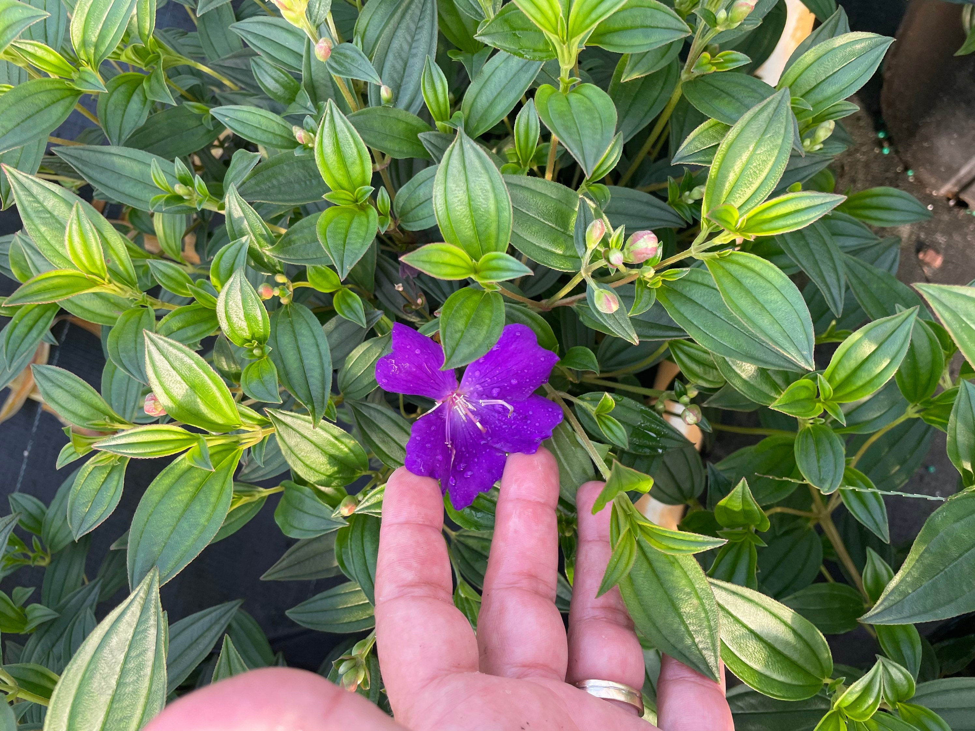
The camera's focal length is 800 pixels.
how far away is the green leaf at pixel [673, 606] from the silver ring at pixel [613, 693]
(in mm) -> 36 mm
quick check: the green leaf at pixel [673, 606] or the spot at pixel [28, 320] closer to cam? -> the green leaf at pixel [673, 606]
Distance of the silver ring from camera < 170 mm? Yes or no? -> no
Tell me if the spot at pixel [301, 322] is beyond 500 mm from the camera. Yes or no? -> no
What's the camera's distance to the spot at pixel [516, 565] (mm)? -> 248 mm
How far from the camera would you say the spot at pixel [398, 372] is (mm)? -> 243 mm
